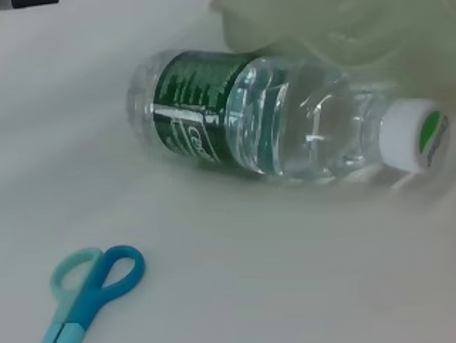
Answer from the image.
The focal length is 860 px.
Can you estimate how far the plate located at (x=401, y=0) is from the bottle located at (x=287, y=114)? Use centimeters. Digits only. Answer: 17.9
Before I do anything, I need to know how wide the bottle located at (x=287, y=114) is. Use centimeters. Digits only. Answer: 6.1
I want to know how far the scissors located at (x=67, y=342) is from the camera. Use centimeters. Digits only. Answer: 40.2
